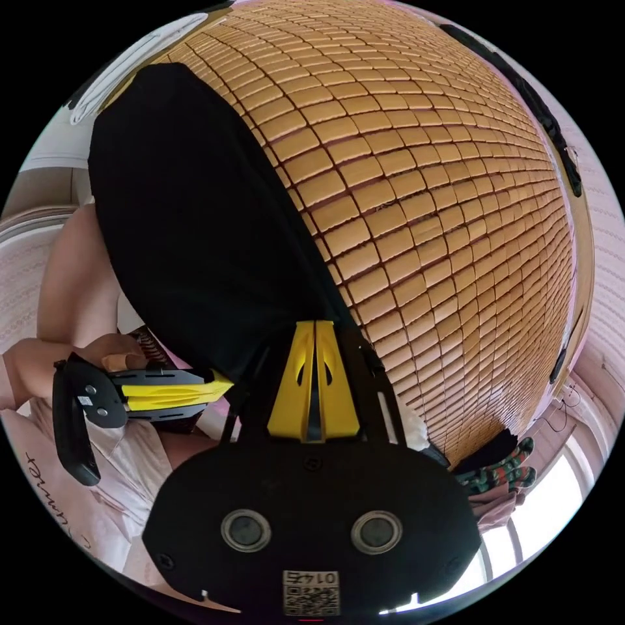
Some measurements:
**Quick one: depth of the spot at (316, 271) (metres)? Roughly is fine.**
0.11 m

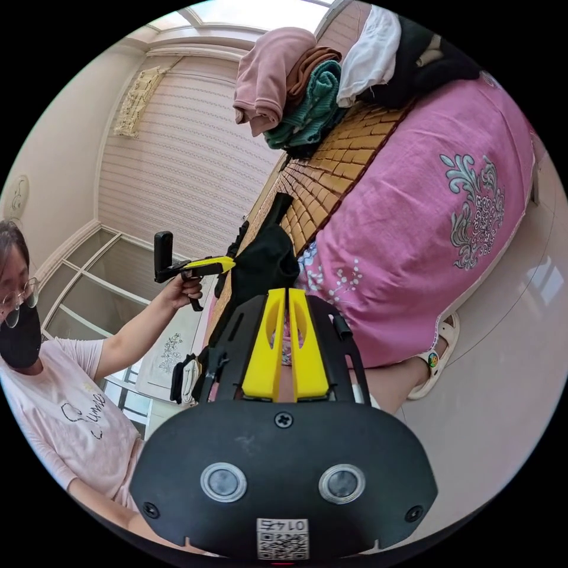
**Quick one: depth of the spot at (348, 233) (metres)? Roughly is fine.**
0.13 m

